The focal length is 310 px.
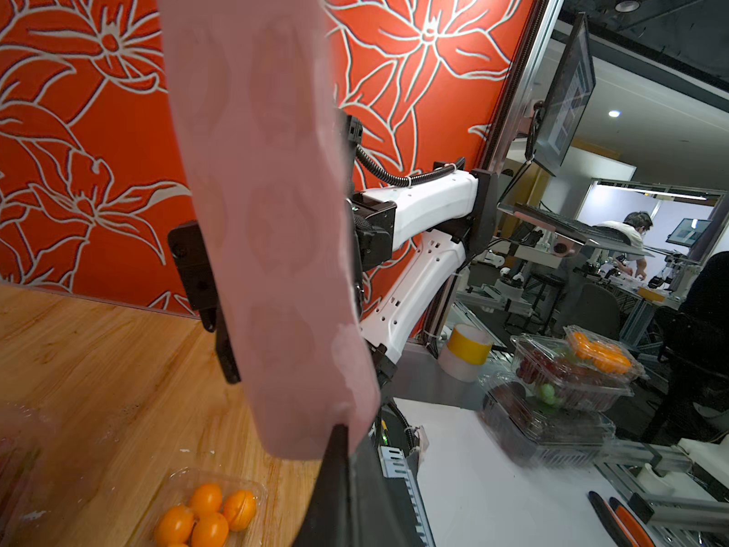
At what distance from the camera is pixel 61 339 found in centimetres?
47.3

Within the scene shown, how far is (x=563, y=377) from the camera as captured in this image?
0.548 m

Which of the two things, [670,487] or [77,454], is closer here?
[77,454]

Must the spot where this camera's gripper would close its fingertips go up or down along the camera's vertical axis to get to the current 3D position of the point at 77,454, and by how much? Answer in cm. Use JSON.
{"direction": "down", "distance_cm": 14.7}

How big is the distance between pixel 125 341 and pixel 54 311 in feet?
0.516

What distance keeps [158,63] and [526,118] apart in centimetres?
74.9

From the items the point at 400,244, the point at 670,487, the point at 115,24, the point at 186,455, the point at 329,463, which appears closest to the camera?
the point at 329,463

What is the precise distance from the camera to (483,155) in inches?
28.51

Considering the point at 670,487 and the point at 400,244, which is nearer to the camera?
the point at 400,244

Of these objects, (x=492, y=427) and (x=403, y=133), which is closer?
(x=492, y=427)

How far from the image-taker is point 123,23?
0.517 metres

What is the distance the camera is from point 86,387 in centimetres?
41.3

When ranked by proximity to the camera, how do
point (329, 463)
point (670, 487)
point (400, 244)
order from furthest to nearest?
point (670, 487), point (400, 244), point (329, 463)

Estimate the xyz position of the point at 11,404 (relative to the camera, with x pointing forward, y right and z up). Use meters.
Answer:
(0.361, -0.447, -0.155)

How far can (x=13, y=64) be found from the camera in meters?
0.503

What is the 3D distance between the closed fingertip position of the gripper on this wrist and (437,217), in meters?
0.332

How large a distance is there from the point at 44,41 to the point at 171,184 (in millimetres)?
297

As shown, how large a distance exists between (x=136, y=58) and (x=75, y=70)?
11.3cm

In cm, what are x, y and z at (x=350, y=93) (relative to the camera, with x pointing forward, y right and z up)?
(62.7, -3.1, 35.2)

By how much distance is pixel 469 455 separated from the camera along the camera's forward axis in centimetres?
52.6

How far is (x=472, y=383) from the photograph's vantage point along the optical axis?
726 mm

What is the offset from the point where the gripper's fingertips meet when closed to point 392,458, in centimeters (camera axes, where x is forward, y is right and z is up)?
(37.5, 4.6, -21.2)

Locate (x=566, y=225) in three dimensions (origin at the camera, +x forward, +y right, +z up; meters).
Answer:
(0.615, 0.386, 0.088)

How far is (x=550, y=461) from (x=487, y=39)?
759 millimetres

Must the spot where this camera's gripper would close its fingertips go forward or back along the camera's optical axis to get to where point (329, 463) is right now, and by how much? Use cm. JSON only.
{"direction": "back", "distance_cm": 2.1}

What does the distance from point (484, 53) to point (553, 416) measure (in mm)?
672

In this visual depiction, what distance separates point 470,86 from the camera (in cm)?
66.8
